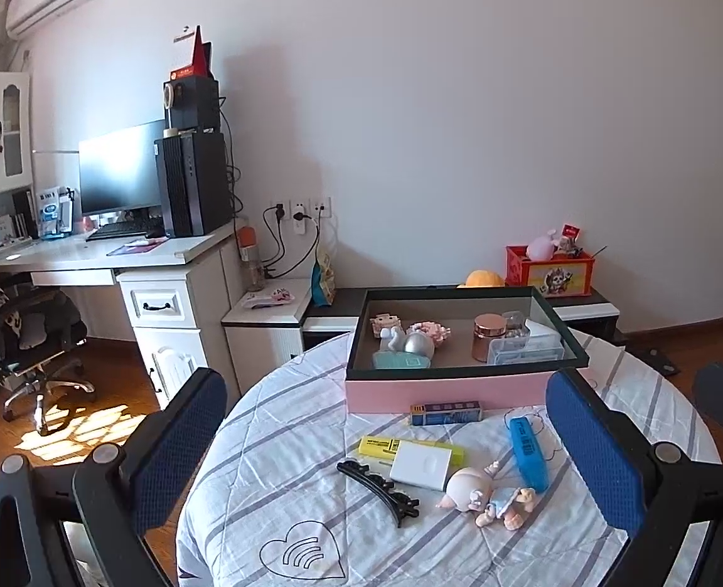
Of the spot at pixel (319,422) and the spot at pixel (286,360), the lower depth value goes to the spot at pixel (319,422).
The range from the camera to the spot at pixel (211,342) is 50.0 inches.
Out of the spot at pixel (468,502) and the spot at pixel (379,102), the one further from the camera is the spot at pixel (379,102).
From the viewpoint of this photo, the spot at pixel (519,411) is 16.0 inches away.
The spot at pixel (519,411) and the spot at pixel (533,438) are 2.5 inches apart.
The distance from the camera to the spot at pixel (533,438) is 13.6 inches.
The Euclidean distance from the spot at pixel (379,102) to the spot at pixel (468,502) measures 57.3 inches.
